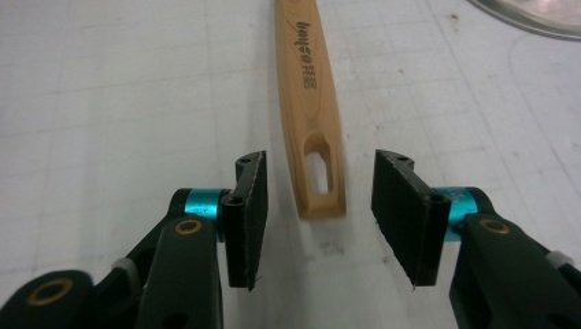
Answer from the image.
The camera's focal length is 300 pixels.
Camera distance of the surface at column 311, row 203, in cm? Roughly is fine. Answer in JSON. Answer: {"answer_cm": 10}
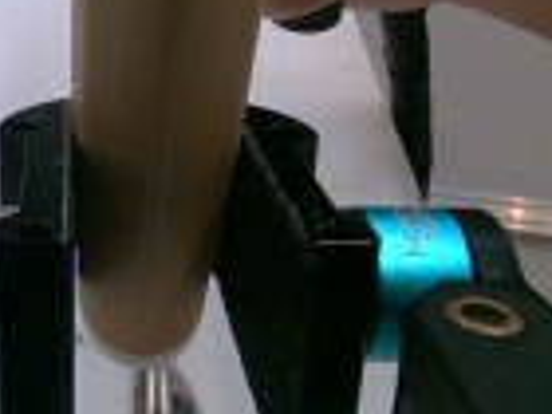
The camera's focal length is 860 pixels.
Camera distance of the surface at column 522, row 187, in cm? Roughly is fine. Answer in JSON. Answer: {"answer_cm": 162}
